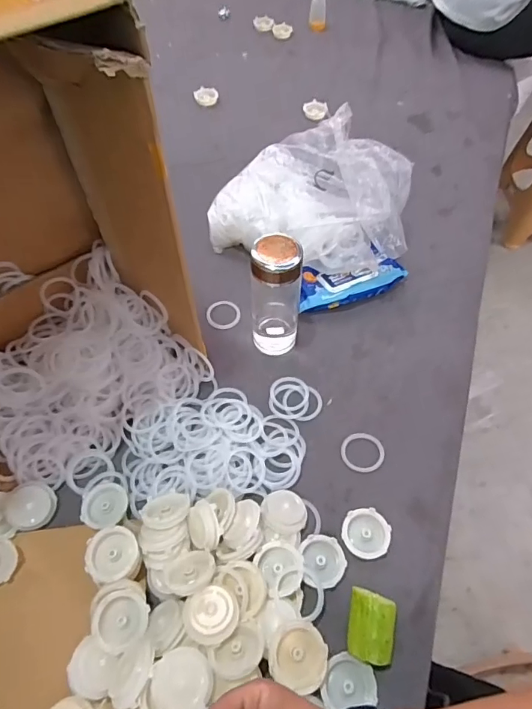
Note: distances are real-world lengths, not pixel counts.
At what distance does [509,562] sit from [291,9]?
171.6cm

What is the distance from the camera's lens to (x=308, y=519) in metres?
0.589

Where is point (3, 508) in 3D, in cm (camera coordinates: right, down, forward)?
(-33.0, 19.4, 57.6)

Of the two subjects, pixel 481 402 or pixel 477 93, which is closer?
pixel 477 93

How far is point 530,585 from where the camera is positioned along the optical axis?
3.886ft

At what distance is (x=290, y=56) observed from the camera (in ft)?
4.237

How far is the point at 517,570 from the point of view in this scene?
120.6cm

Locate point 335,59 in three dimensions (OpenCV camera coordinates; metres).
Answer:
(0.195, -0.832, 1.290)

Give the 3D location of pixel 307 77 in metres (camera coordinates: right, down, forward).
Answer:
(0.111, -0.750, 1.239)

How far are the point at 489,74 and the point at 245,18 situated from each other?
726 millimetres

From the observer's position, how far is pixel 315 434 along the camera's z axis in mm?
658

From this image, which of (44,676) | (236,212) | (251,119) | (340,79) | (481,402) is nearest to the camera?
(44,676)

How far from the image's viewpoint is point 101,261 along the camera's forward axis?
623 mm

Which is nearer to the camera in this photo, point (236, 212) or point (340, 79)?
point (236, 212)

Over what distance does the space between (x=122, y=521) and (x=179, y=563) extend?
0.103 meters

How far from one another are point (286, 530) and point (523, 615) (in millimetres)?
955

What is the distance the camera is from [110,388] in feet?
2.126

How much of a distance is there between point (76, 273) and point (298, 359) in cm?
35.1

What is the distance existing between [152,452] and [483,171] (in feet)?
3.041

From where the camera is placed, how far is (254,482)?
2.008 ft

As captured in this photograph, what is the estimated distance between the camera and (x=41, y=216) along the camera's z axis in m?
0.591

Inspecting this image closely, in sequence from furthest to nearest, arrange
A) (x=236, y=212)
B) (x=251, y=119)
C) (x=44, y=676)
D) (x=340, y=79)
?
(x=340, y=79), (x=251, y=119), (x=236, y=212), (x=44, y=676)
